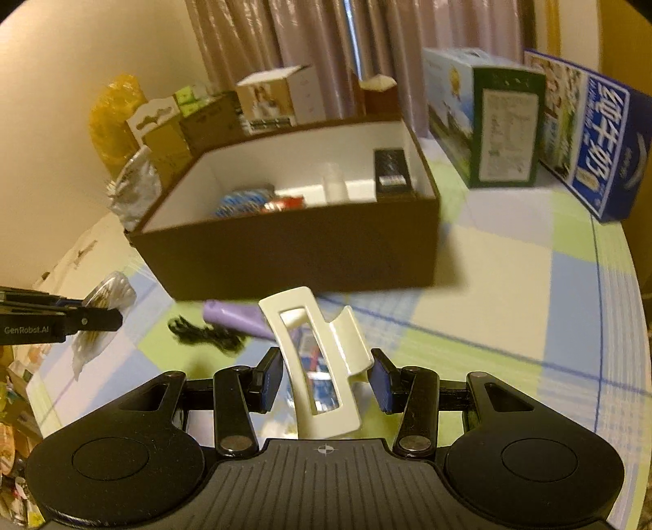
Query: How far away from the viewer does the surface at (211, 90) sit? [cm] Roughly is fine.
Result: around 123 cm
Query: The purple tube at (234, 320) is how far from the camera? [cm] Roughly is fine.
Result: around 32 cm
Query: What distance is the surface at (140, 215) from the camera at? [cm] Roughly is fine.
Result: around 105 cm
